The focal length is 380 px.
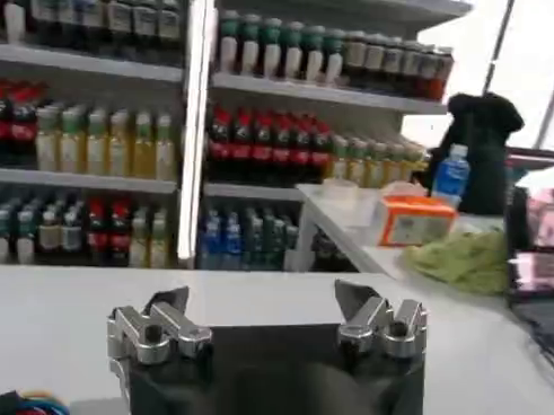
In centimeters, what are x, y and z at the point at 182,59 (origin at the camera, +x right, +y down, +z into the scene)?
(-30.5, -47.5, 118.5)

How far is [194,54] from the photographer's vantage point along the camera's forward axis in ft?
3.357

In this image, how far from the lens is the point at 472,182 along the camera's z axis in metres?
1.142

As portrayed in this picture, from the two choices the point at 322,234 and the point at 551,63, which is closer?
the point at 322,234

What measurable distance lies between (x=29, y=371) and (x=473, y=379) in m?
0.454

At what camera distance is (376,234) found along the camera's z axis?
0.800 meters

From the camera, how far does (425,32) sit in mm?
1707

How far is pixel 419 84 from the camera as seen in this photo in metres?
1.402

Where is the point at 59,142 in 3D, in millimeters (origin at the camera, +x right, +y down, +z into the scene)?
(-690, -205, 1139)

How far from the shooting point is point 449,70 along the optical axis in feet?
4.577

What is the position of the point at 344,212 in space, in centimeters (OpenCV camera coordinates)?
(17.1, 1.3, 97.0)

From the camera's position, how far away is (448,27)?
1.795 metres

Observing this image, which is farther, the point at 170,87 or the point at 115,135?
the point at 170,87

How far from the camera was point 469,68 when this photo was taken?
6.316 ft

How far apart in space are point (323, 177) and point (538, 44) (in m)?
1.590

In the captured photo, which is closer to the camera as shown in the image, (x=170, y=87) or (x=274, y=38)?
(x=274, y=38)

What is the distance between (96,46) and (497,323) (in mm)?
1247

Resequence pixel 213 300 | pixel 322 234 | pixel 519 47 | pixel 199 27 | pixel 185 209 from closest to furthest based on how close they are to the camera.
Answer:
pixel 213 300 → pixel 199 27 → pixel 185 209 → pixel 322 234 → pixel 519 47

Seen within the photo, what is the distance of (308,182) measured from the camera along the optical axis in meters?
1.382

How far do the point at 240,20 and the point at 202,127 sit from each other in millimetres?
388

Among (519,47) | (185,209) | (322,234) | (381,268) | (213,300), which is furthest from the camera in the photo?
(519,47)

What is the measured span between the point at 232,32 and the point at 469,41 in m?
1.293

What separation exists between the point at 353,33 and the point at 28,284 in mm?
1235
